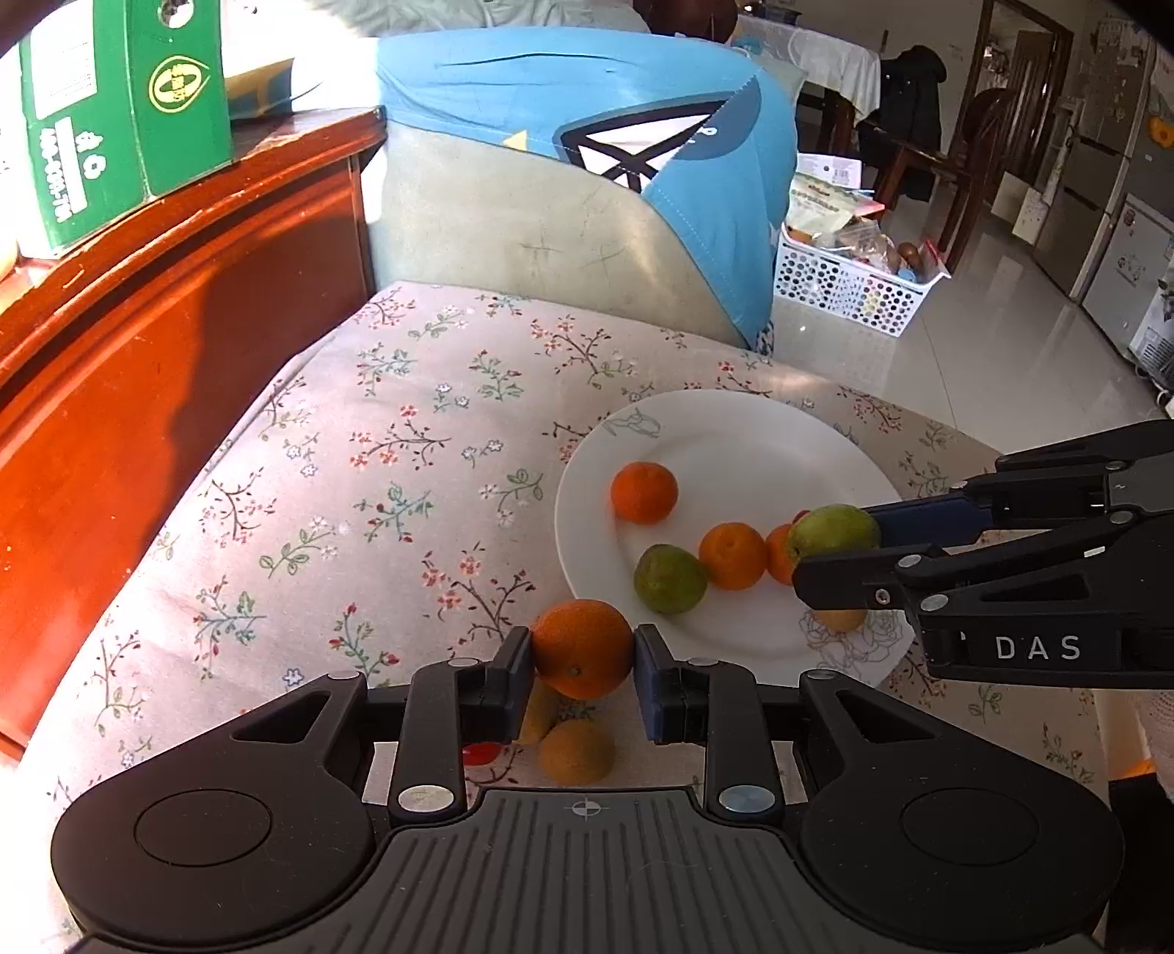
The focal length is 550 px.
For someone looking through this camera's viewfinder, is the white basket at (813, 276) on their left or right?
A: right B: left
A: right
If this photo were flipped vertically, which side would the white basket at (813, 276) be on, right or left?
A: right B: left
A: right
